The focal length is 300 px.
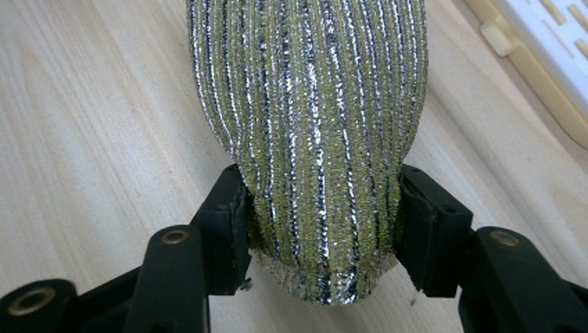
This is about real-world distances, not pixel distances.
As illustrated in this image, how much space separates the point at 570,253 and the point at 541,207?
22mm

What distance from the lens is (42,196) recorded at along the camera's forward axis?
5.15 inches

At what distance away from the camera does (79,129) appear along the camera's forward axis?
13.7cm

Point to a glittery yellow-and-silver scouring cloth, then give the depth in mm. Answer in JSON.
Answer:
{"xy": [312, 104], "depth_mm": 73}

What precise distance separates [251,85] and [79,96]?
0.11 metres

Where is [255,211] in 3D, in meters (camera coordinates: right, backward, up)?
(-0.010, -0.082, -0.012)

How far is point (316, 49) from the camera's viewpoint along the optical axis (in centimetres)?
7.2

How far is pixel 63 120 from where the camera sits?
0.453 ft

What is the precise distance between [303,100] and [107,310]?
0.06 metres

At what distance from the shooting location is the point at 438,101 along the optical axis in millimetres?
144

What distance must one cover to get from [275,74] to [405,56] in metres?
0.04

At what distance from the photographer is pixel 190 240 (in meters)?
0.07

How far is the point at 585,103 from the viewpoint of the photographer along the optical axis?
13.1 cm

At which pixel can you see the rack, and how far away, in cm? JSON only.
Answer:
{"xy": [548, 42], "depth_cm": 13.7}

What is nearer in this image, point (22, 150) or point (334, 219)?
point (334, 219)

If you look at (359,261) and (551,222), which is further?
(551,222)

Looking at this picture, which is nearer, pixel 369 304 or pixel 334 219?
pixel 334 219

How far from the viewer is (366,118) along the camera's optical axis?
0.245 ft

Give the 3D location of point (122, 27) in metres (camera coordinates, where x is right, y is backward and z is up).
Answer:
(-0.084, -0.148, 0.070)
